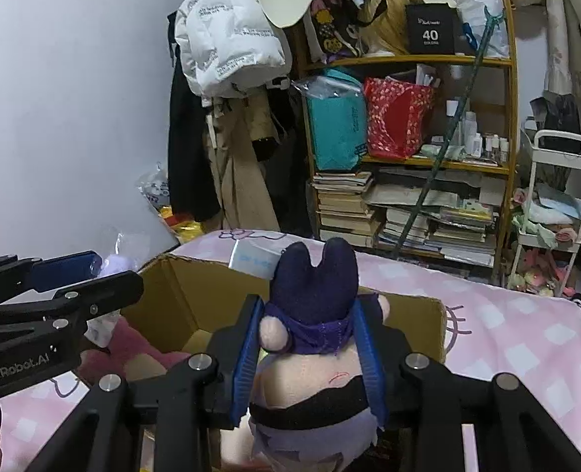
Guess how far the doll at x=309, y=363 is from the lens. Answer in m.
0.105 meters
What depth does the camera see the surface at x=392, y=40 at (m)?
0.784 meters
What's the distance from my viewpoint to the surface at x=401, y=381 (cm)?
7.1 centimeters
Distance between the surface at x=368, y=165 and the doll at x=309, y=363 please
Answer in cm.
98.2 centimeters
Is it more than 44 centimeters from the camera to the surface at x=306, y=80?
yes
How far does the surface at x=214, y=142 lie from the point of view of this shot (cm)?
102.3 centimeters
